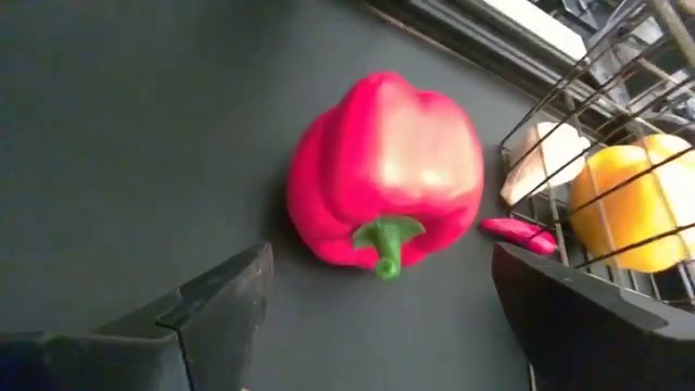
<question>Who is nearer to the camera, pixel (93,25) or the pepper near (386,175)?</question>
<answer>The pepper near (386,175), by the look of it.</answer>
